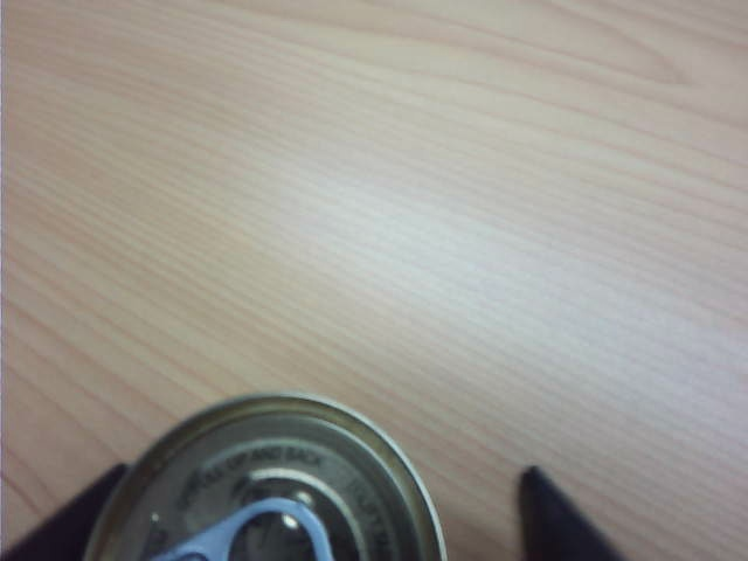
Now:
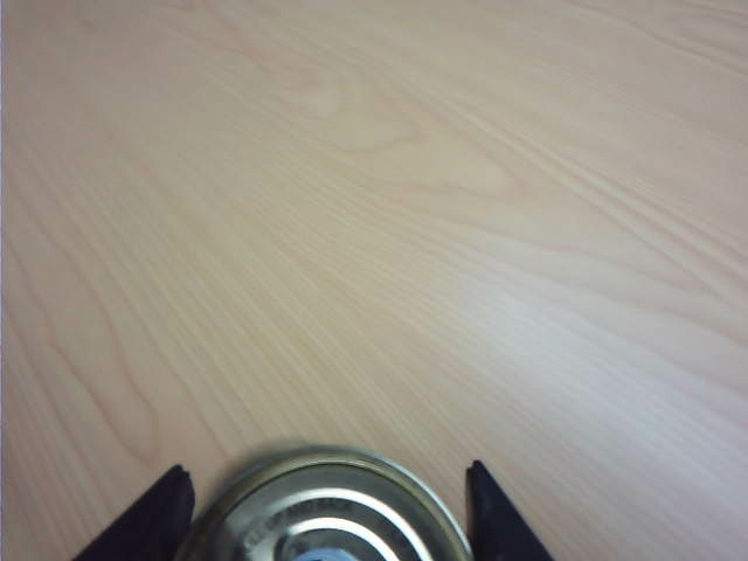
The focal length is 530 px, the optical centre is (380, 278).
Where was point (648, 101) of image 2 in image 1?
out of view
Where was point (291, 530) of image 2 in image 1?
moved
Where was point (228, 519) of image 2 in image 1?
moved
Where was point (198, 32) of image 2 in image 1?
out of view
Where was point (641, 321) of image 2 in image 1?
out of view
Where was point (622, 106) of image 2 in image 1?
out of view
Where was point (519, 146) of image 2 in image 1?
out of view
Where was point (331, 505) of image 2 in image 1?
moved
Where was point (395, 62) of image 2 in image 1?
out of view
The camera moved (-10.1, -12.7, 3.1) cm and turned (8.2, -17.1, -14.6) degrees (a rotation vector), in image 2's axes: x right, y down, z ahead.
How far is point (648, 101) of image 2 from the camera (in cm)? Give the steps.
Same point in image 1: out of view, so can't triangulate
Depth by eye ~ 30.2 cm
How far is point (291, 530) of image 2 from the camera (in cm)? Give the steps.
Same point in image 1: it moved, so can't triangulate
Depth by eye ~ 15.1 cm
